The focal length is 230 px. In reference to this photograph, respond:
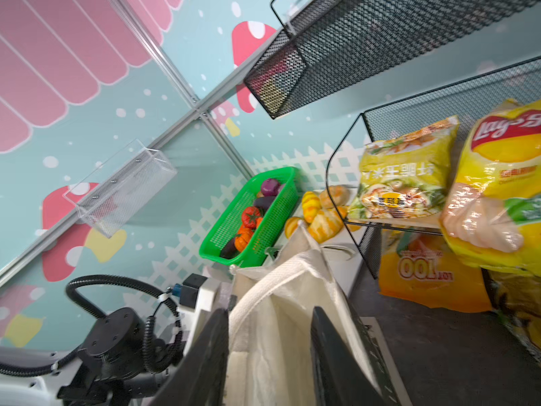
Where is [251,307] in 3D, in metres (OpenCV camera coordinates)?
(-0.018, 0.090, 0.214)

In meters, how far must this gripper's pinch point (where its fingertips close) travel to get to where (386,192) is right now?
0.27

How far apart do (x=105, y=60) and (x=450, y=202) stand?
934 millimetres

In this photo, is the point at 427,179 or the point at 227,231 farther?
the point at 227,231

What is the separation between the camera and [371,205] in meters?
0.32

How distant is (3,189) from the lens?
0.58 metres

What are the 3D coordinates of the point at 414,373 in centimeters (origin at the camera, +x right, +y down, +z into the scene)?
(20.1, 22.2, 32.8)

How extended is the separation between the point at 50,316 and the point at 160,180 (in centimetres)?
46.7

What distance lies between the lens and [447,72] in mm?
356

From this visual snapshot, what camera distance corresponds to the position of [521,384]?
0.881ft

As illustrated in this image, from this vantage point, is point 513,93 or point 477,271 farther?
point 513,93

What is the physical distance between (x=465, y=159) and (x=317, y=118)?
0.39 m

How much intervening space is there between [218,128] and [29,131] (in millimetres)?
541

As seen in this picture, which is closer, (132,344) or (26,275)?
(132,344)

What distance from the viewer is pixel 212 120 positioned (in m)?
0.88

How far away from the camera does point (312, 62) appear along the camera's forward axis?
42.7cm

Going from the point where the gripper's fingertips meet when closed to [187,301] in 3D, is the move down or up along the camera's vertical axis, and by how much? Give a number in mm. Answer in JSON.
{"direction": "down", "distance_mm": 72}

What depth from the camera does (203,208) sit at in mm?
900

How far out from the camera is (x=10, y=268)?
1.921 feet

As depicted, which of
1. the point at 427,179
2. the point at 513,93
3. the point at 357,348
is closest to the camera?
the point at 357,348

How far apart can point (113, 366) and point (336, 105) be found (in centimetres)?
57.4

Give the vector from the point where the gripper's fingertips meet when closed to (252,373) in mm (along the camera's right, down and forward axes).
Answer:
(-15, 98, 116)

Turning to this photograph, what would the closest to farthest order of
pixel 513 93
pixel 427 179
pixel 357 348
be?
pixel 357 348 → pixel 427 179 → pixel 513 93

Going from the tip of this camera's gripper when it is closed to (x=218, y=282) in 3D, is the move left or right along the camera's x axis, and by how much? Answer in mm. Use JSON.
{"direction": "left", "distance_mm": 71}

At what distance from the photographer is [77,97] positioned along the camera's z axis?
2.154 ft

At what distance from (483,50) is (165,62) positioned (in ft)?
2.77

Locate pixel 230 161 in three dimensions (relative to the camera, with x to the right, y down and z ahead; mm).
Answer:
(-170, -168, 961)
